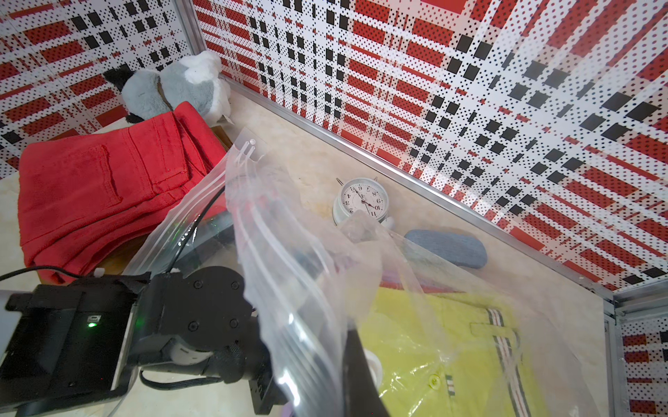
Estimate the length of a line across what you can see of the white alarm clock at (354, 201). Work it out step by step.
Real span: about 11.4 cm
Opposite edges: (334, 200), (389, 204)
Span in pixels = sqrt((389 - 334)^2 + (204 - 200)^2) = 55 px
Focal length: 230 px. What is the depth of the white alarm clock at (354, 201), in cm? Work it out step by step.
Distance = focal length * real span / span in pixels = 230 * 11.4 / 55 = 47.7 cm
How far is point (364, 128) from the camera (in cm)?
59.7
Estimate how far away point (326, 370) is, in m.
0.07
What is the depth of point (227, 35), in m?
0.64
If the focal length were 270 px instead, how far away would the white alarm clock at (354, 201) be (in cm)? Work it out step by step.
Distance = focal length * real span / span in pixels = 270 * 11.4 / 55 = 56.0 cm
